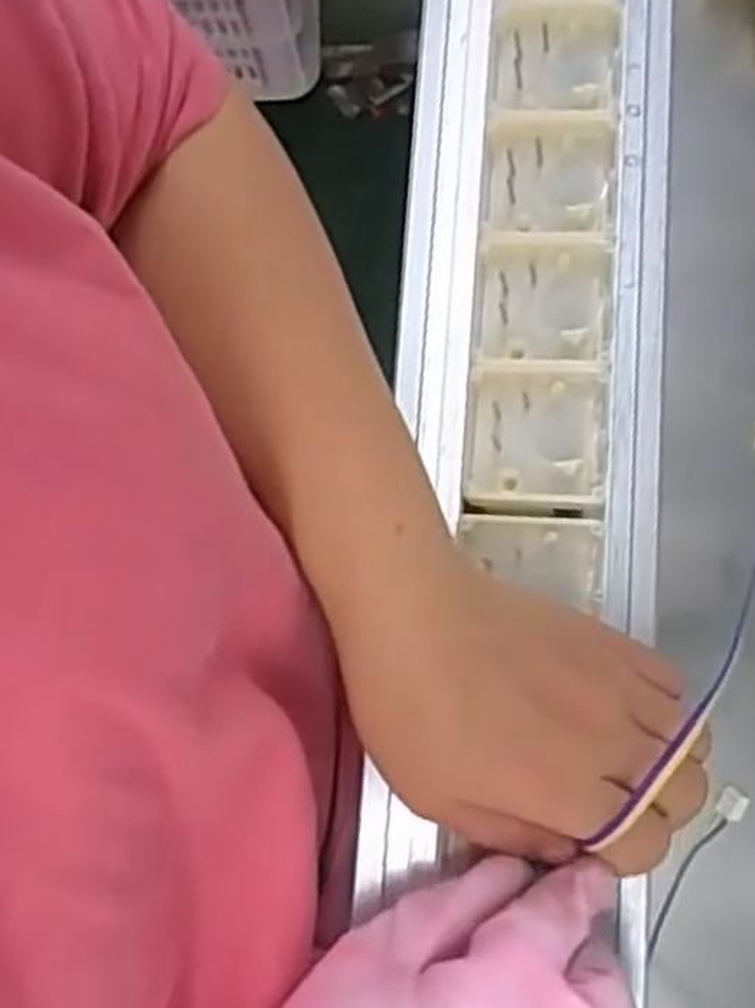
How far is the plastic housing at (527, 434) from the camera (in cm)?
37.5
